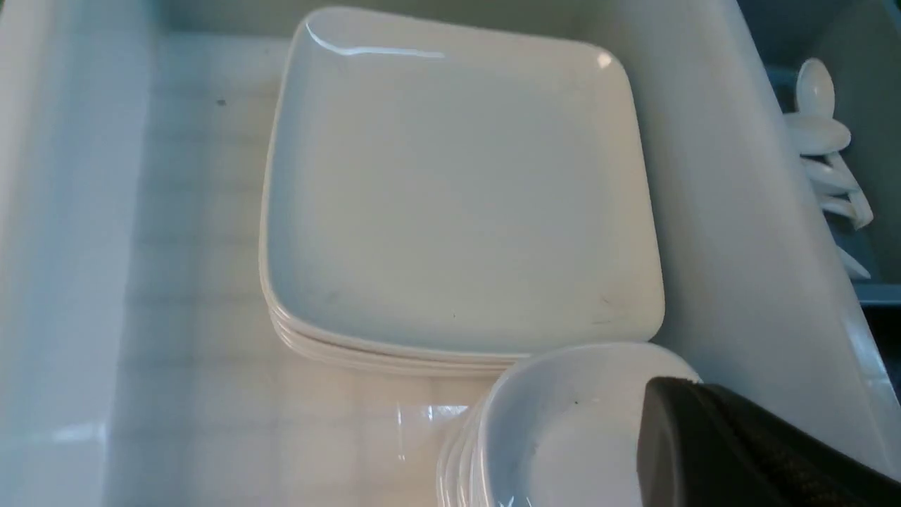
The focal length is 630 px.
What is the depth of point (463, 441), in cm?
30.1
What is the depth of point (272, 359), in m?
0.377
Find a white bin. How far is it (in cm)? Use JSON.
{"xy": [738, 212], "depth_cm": 37.0}
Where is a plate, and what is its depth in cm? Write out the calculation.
Location: (457, 191)
Opposite edges: (265, 174), (656, 233)
Size in the image = √((656 − 265)² + (233 − 174)²) = 395 px
Physical size ≈ 24.3 cm
Depth = focal length × physical size ÷ size in the image = 630 × 24.3 ÷ 395 = 38.8 cm
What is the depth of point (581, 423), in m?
0.312
